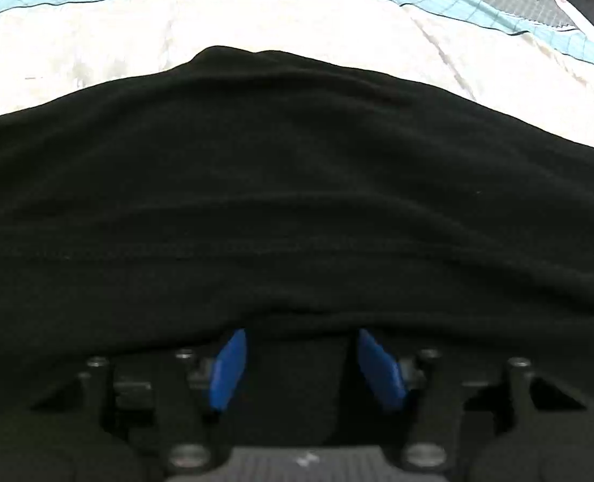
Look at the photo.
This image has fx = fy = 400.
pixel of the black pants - <286, 196>
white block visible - no
